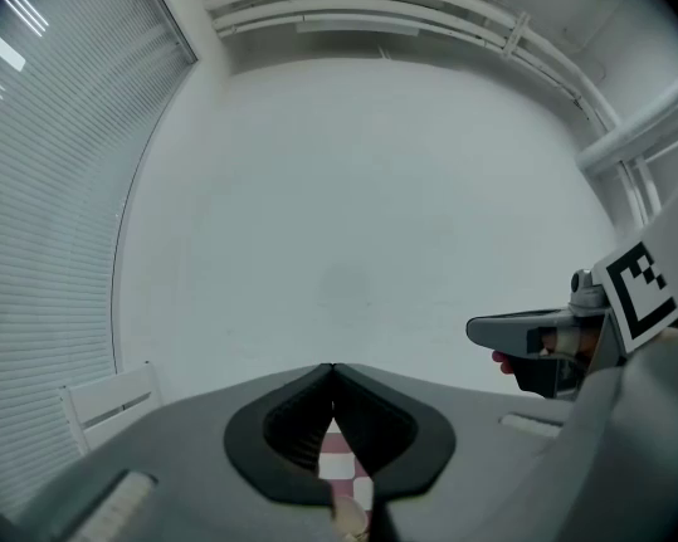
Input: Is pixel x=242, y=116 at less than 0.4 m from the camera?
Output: no
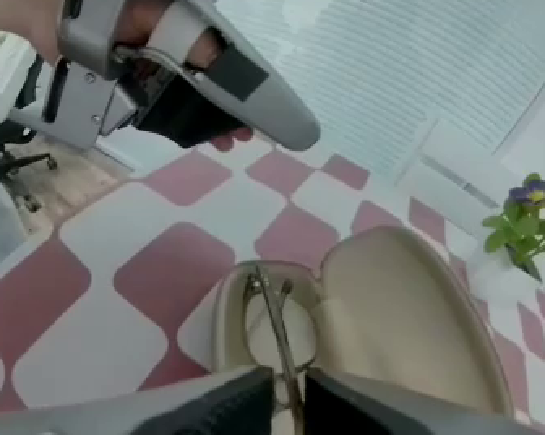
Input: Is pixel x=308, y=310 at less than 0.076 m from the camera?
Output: no
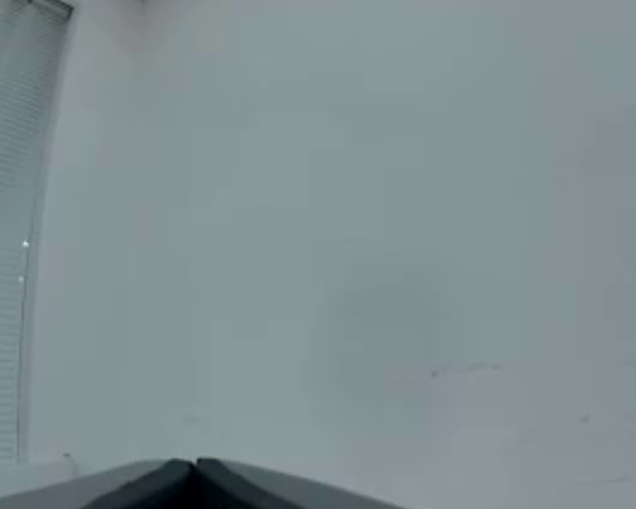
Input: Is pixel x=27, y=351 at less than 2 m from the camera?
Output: yes
